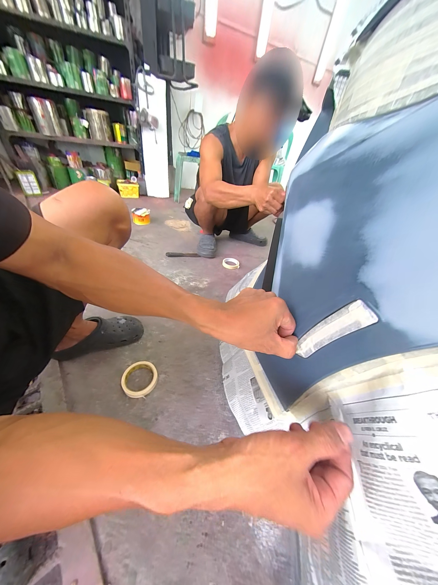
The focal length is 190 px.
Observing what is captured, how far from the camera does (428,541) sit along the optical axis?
154mm

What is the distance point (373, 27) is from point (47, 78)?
8.759ft

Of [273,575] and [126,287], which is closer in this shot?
[126,287]

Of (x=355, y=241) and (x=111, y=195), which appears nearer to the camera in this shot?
(x=355, y=241)

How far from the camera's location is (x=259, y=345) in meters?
0.250

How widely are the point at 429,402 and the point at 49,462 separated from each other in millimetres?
331

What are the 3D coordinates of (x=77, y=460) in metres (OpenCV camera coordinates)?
(-0.131, 0.156, 0.176)

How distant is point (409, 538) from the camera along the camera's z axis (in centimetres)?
16.3

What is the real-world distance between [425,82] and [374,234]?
0.126m

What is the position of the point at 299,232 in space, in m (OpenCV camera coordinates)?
(0.115, -0.086, 0.274)

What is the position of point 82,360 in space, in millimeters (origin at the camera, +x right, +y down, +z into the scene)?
(-423, 210, 589)

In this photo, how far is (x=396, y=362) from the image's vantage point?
171mm

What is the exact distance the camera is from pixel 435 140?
13.9 centimetres

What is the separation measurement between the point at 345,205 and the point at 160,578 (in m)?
0.623

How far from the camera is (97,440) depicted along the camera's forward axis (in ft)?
0.625

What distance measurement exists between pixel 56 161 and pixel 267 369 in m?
2.757

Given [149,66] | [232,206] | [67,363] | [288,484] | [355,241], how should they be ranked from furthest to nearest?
[149,66] > [232,206] > [67,363] > [355,241] > [288,484]

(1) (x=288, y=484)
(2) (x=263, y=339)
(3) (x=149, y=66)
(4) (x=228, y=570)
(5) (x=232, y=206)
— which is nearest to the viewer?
(1) (x=288, y=484)

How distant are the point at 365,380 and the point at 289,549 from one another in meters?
0.419

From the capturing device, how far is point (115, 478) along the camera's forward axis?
174 millimetres

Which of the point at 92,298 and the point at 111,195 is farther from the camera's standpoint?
the point at 111,195

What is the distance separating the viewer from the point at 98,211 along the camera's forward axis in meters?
0.383

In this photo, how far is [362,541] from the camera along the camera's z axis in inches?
7.10
